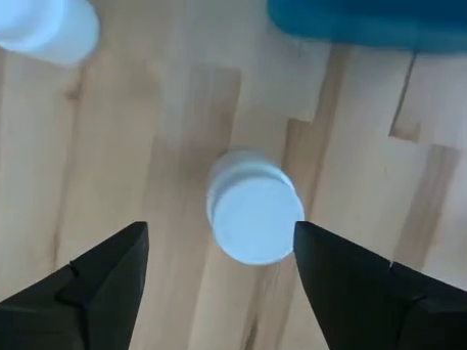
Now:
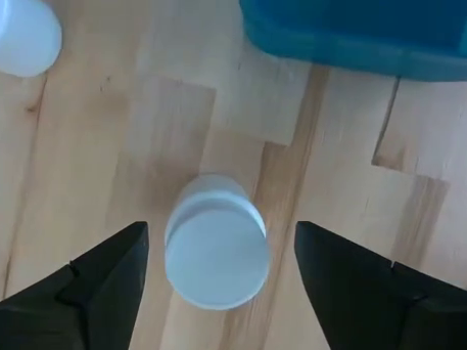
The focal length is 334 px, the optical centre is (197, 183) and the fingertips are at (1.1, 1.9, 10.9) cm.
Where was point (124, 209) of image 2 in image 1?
[160, 186]
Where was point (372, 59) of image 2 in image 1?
[389, 39]
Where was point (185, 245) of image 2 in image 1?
[228, 210]
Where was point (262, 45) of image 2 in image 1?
[285, 27]
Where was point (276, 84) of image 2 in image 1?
[298, 64]
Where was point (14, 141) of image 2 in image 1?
[57, 126]
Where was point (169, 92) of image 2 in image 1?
[198, 75]
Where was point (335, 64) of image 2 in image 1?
[356, 44]
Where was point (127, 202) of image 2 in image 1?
[163, 179]
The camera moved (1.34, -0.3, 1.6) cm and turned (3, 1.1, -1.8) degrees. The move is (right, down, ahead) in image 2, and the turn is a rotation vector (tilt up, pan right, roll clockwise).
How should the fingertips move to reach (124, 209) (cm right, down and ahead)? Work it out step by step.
Same point in image 1: (160, 186)
Lens distortion: small
Without the rotation = (160, 186) rotated by (-3, -1.1, 1.8) degrees = (153, 202)
Parallax in x = 153 - 124 = 29 px
Pixels from centre = 153 - 197 = -44 px
Depth = (focal length × move right - pixels from centre × move ahead) / parallax = (334 × 1.34 - (-44) × 1.6) / 29 = (447.56 - (-70.4)) / 29 = 517.96 / 29 = 17.9 cm
Right of the camera = (x - centre x) × depth / focal length = (124 - 197) × 17.9 / 334 = -3.9 cm
Down from the camera = (y - centre y) × depth / focal length = (209 - 183) × 17.9 / 334 = 1.4 cm
Offset = (right, down, depth) - fingertips = (-3.9, 1.4, 17.9) - (1.1, 1.9, 10.9) = (-5.0, -0.5, 7.0) cm
Is that point where the fingertips would close? no
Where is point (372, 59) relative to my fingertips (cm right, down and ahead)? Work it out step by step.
Same point in image 1: (389, 39)
Lens distortion: small
Without the rotation = (389, 39) rotated by (-3, -1.1, 1.8) degrees = (381, 66)
Parallax in x = 381 - 372 = 9 px, too small to triangulate
Depth ≈ 13.2 cm
Right of the camera = (x - centre x) × depth / focal length = (372 - 197) × 13.2 / 334 = 6.9 cm
Down from the camera = (y - centre y) × depth / focal length = (59 - 183) × 13.2 / 334 = -4.9 cm
Offset = (right, down, depth) - fingertips = (6.9, -4.9, 13.2) - (1.1, 1.9, 10.9) = (5.8, -6.8, 2.3) cm
Is that point where the fingertips would close? no
